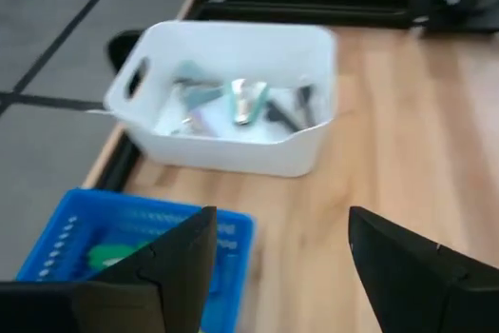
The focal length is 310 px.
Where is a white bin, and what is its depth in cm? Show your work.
Position in the image: (272, 53)
Endpoints: (217, 168), (223, 22)
Span in the image = √((223 − 217)² + (168 − 22)²) = 146 px
Actual span ≈ 15.4 cm
Distance = focal length × actual span ÷ span in the image = 310 × 15.4 ÷ 146 = 32.7 cm
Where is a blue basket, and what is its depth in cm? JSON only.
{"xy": [99, 218], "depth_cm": 25.8}
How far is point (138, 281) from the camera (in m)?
0.06
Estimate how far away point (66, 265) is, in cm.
23.6
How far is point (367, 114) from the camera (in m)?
0.35
